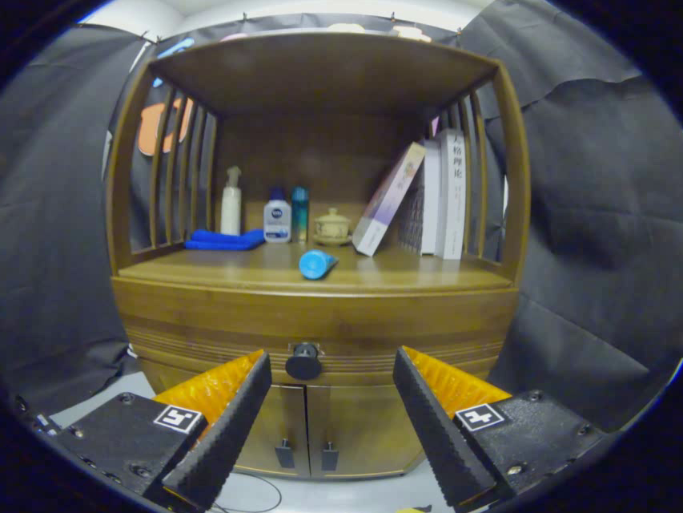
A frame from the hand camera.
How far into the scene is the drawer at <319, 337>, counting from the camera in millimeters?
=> 272 millimetres
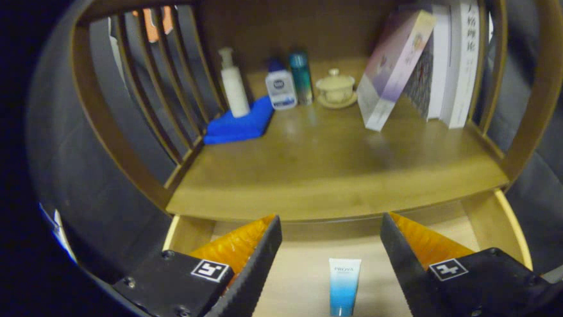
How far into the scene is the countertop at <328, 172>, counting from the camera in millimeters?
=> 284 millimetres
